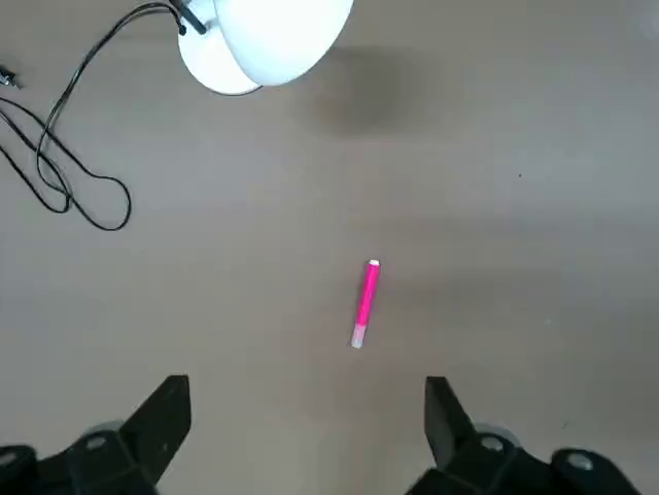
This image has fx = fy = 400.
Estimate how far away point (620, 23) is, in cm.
54.3
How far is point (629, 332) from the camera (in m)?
0.603
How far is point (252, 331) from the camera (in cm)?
59.8
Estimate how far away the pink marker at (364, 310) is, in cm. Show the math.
Physical size ≈ 13.4 cm
Edges: (356, 348), (375, 260)
Size in pixels = sqrt((375 - 356)^2 + (348 - 260)^2) = 90 px
Distance from the camera = focal length * physical size / size in pixels = 400 * 13.4 / 90 = 59.6 cm
